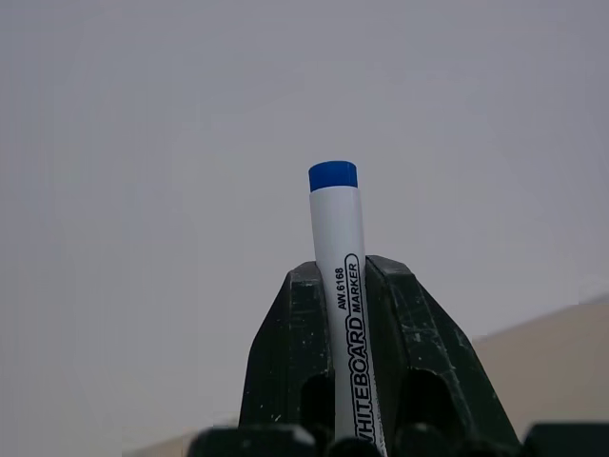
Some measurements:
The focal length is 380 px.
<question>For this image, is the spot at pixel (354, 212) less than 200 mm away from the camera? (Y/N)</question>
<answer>Y</answer>
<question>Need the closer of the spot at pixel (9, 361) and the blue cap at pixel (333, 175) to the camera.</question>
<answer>The blue cap at pixel (333, 175), by the look of it.</answer>
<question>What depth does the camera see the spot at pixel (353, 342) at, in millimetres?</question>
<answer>The depth is 87 mm.</answer>
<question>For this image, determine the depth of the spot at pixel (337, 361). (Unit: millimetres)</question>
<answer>About 87 mm.</answer>
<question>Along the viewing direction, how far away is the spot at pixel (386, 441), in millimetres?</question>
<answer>72 mm or so.</answer>
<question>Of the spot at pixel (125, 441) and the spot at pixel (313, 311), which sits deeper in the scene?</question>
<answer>The spot at pixel (125, 441) is the more distant one.</answer>
